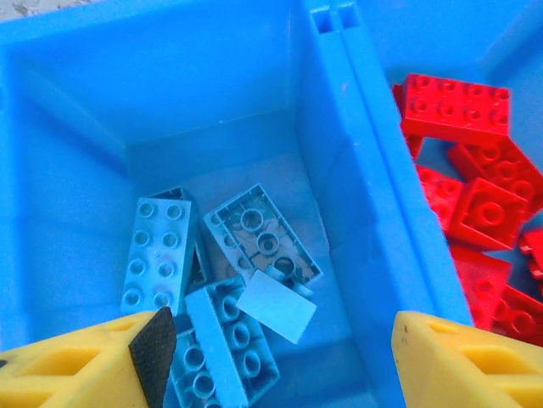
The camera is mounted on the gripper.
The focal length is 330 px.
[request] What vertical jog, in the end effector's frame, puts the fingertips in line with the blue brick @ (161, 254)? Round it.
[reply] 3 cm down
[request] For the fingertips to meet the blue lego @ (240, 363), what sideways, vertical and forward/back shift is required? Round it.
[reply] 2 cm to the left / 8 cm down / 5 cm forward
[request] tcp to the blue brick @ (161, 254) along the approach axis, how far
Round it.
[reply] 8 cm
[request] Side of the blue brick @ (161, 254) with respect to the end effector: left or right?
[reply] Left
